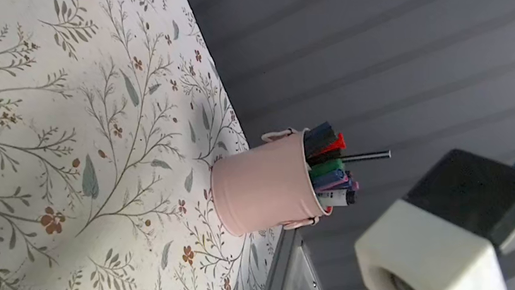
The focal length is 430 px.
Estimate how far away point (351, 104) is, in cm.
61.5
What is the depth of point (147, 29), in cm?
45.5
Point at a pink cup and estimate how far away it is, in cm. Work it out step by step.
Location: (264, 194)
Edge pixels: (214, 201), (308, 173)
Size in pixels = √((308 - 214)² + (201 - 173)²) = 98 px
True size ≈ 11.2 cm
Distance = focal length × true size / size in pixels = 430 × 11.2 / 98 = 49.1 cm
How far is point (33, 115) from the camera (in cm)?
29.2
